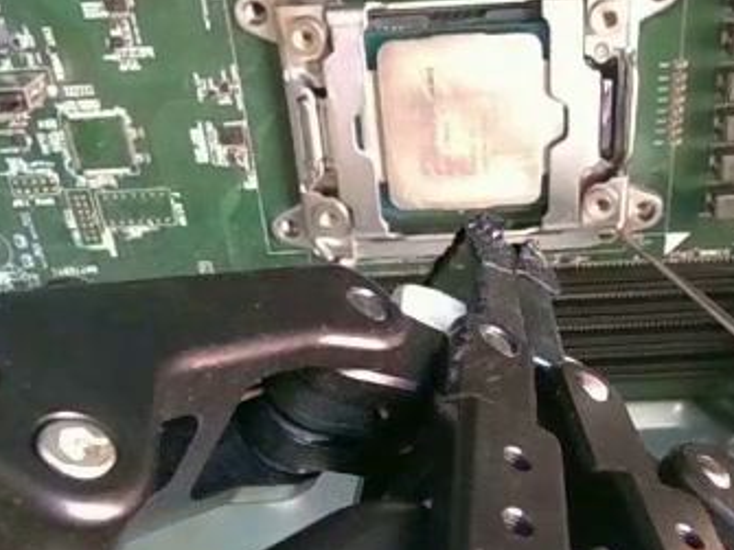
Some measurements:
* **depth separation the spot at (259, 356) to the spot at (627, 58):** 107 millimetres.
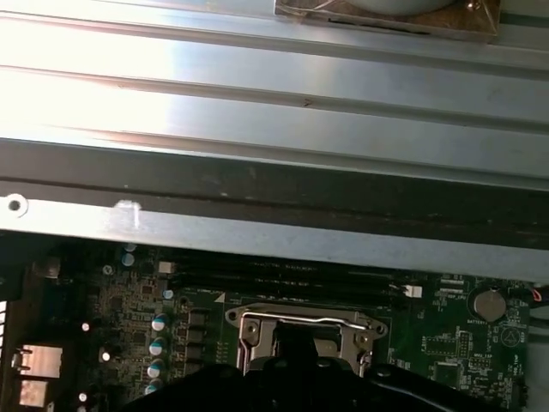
* **depth separation the spot at (335, 217) to the spot at (485, 140):** 173 millimetres.
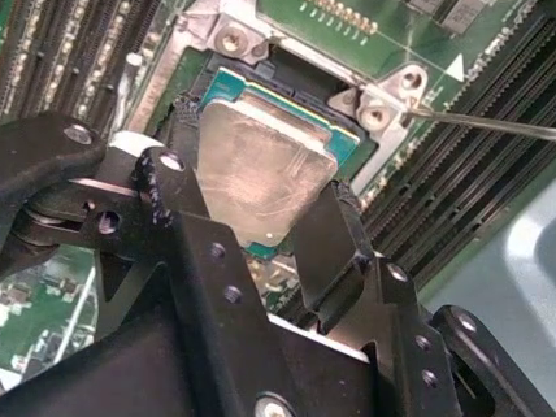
* **depth separation the spot at (511, 127) to the spot at (395, 117):** 33 millimetres.
